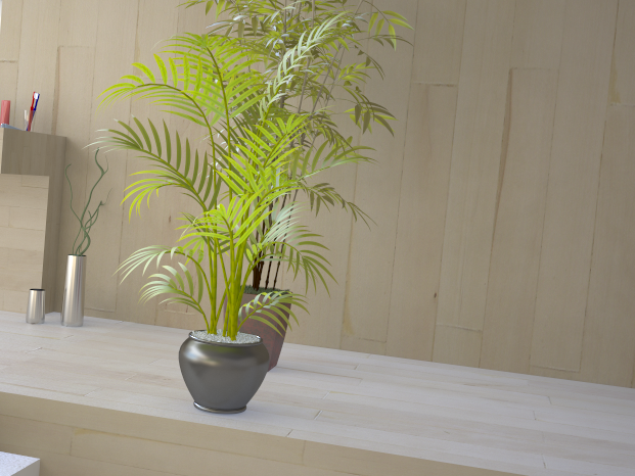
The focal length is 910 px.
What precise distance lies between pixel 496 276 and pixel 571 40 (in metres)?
0.93

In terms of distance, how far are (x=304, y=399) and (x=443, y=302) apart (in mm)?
1020

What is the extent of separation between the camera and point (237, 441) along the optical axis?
7.80 feet

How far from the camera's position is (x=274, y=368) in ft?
10.5

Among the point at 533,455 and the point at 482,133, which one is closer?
the point at 533,455

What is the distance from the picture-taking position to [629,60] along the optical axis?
3.45 metres

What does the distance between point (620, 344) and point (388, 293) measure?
88cm

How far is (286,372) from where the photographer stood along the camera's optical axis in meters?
3.15

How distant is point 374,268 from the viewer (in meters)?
3.66

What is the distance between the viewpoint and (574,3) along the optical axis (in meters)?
3.48

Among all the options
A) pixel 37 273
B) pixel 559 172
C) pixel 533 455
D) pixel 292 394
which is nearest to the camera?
pixel 533 455

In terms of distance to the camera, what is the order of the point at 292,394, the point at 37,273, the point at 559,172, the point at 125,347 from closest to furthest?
1. the point at 292,394
2. the point at 125,347
3. the point at 559,172
4. the point at 37,273

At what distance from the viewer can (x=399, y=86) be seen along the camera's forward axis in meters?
3.61

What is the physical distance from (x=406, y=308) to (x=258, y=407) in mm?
1156

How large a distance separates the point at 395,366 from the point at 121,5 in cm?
189

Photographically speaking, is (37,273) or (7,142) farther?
(37,273)

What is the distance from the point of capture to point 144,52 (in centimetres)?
380

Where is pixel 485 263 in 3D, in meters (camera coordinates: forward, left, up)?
(3.58, -0.65, -0.10)

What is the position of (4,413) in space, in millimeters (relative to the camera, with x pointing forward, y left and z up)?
(2500, 882, -496)

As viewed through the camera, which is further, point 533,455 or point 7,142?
point 7,142

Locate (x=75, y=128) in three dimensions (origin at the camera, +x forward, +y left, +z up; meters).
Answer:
(3.87, 1.05, 0.48)

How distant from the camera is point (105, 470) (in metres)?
2.45

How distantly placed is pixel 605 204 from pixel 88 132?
2.13 m
